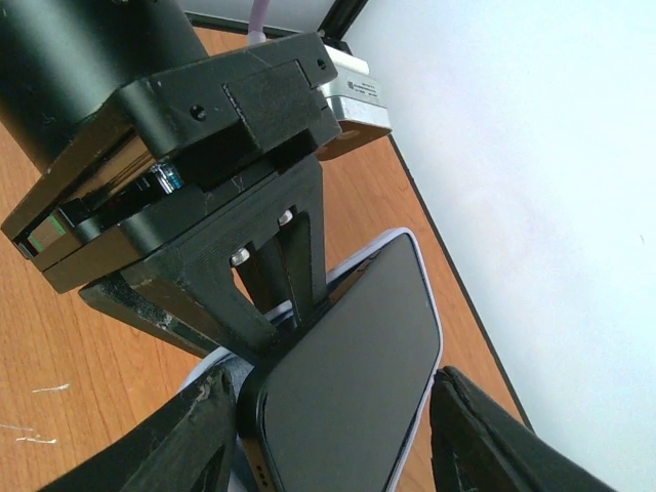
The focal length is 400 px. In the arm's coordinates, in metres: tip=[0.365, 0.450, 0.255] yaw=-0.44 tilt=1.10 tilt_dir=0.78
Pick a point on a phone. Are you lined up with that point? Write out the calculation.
Phone: at (329, 410)
Going straight down, the gripper lands at: (300, 390)
Offset right in the picture ~ 0.015 m
Offset up in the picture ~ -0.003 m
Picture right, in the arm's axes = (cos(yaw), sin(yaw)) = (cos(-0.44), sin(-0.44)) = (0.905, -0.426)
Picture up, in the arm's axes = (-sin(yaw), cos(yaw)) = (0.426, 0.905)
Move = offset right * picture right + offset up * picture up = 0.015 * (0.905, -0.426) + (-0.003) * (0.426, 0.905) = (0.012, -0.009) m
Target = tip + move = (0.365, 0.450) + (0.012, -0.009) = (0.377, 0.441) m
Distance to move = sqrt(0.012**2 + (-0.009)**2) = 0.015 m
Lined up (within 0.02 m)? 0.015 < 0.02, so yes
